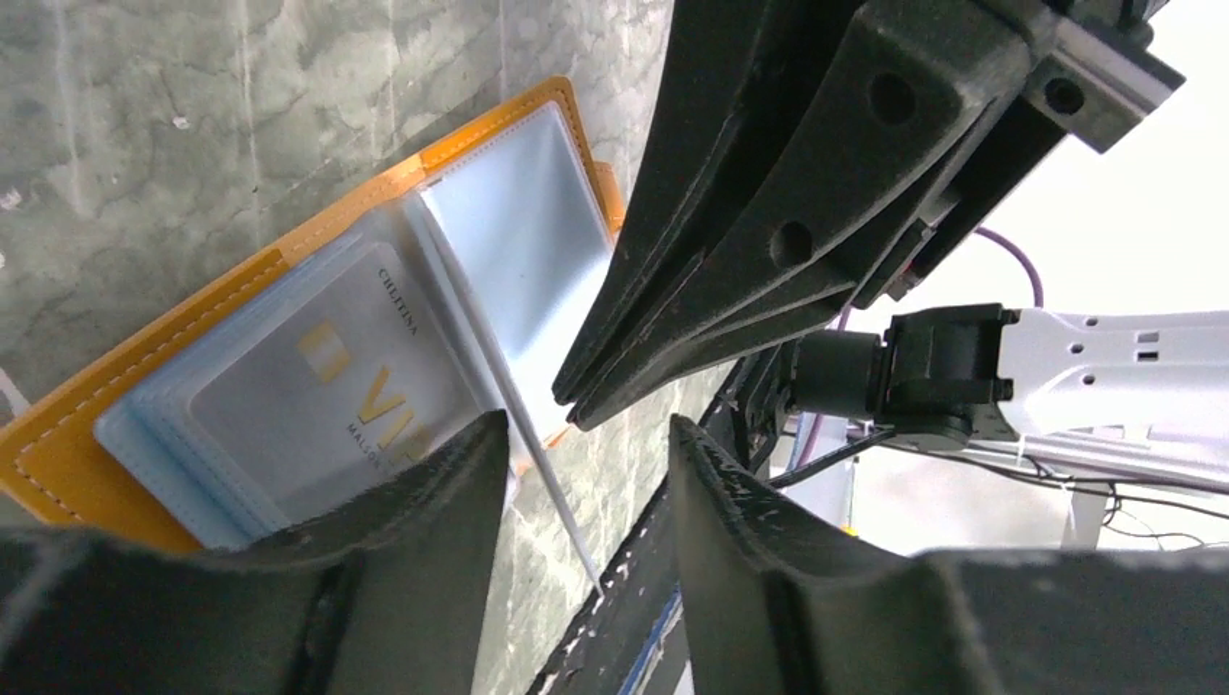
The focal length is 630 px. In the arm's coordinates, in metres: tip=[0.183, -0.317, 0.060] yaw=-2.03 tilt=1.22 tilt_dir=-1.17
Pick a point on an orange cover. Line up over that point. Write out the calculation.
Orange cover: pixel (70, 484)
Where the gripper would land: (437, 405)
Error right in the picture ~ -0.083 m
Error up in the picture ~ -0.001 m
Picture right, in the arm's axes = (cos(yaw), sin(yaw)) = (cos(-2.03), sin(-2.03)) = (-0.443, -0.896)
Picture up, in the arm's axes = (-sin(yaw), cos(yaw)) = (0.896, -0.443)
Move = error right * picture right + error up * picture up = -0.083 * (-0.443, -0.896) + (-0.001) * (0.896, -0.443) = (0.036, 0.075) m
New position = tip + move = (0.183, -0.317) + (0.036, 0.075) = (0.219, -0.242) m
Length of the move = sqrt(0.036**2 + 0.075**2) = 0.083 m
Lined up before the move (within 0.02 m)? 0.083 >= 0.02, so no
